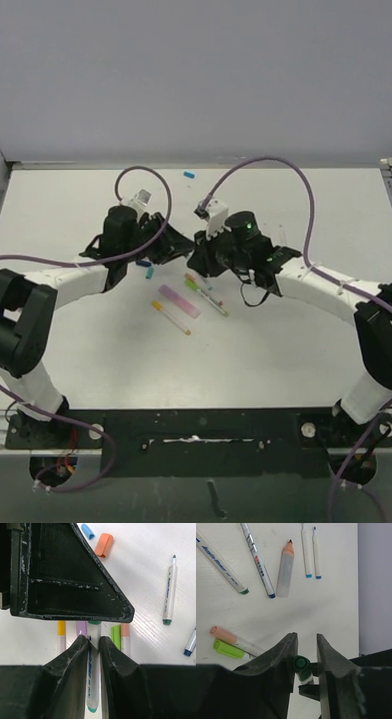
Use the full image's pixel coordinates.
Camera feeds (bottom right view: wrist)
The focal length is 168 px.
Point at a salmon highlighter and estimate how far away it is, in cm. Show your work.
Pixel: (285, 569)
Endpoints: (281, 597), (290, 539)
Size in the image = √((290 − 281)² + (597 − 539)²) = 59 px
True size ≈ 10.3 cm
Depth = focal length × true size / size in the image = 168 × 10.3 / 59 = 29.3 cm
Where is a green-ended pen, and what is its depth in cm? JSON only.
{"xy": [215, 553], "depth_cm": 18.6}
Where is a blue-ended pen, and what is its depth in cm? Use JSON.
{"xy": [256, 556], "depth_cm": 23.5}
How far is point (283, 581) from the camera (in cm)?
28.2
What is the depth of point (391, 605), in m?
0.66
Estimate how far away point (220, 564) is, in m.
0.19
